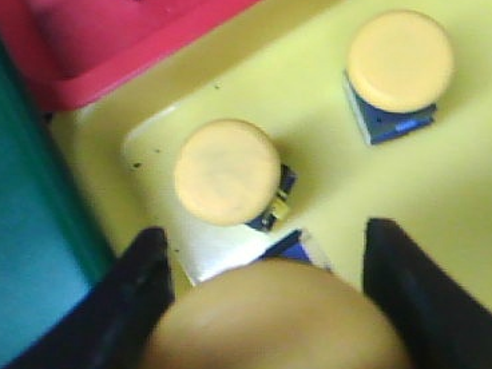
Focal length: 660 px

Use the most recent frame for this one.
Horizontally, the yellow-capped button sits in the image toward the right.
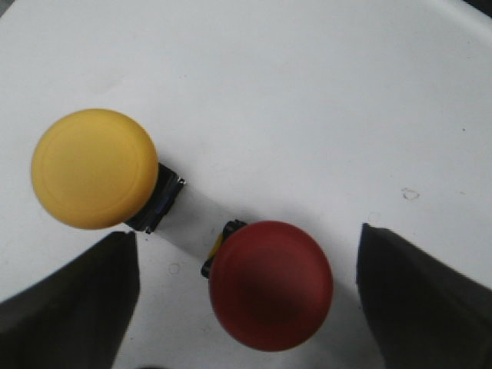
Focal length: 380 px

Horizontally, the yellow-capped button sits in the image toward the left.
